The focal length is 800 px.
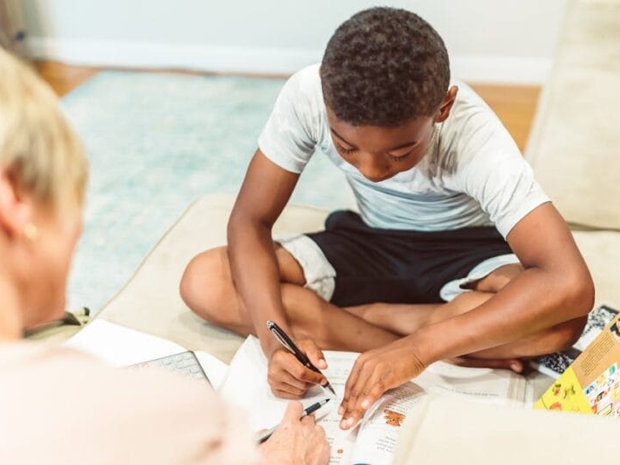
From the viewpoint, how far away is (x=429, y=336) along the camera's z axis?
3.83 feet

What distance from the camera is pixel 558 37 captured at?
2.47 m

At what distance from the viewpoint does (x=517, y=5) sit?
299 cm

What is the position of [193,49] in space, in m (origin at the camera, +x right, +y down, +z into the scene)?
(-0.49, -0.76, 3.34)

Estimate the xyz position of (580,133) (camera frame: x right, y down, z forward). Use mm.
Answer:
(615, -226, 1836)

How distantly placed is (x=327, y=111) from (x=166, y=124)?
5.85ft

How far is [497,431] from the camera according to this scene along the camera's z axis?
0.65 m

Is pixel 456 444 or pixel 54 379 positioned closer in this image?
pixel 54 379

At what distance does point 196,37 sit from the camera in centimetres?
333

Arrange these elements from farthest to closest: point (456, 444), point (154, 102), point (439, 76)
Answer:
1. point (154, 102)
2. point (439, 76)
3. point (456, 444)

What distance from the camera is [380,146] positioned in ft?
3.62

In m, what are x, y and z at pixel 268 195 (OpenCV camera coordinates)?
(-0.07, -0.06, 1.35)

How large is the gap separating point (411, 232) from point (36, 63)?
100 inches

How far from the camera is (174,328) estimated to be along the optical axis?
1381 mm

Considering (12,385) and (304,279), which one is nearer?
(12,385)

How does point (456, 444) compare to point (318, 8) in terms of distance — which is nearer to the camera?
point (456, 444)

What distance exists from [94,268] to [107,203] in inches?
13.3

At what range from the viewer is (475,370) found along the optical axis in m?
1.27

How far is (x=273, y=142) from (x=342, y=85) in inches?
10.8

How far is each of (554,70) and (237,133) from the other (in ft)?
3.49

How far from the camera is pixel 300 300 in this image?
136 centimetres

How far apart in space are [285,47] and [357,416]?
2399 millimetres

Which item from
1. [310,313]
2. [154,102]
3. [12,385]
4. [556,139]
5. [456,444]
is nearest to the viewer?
[12,385]
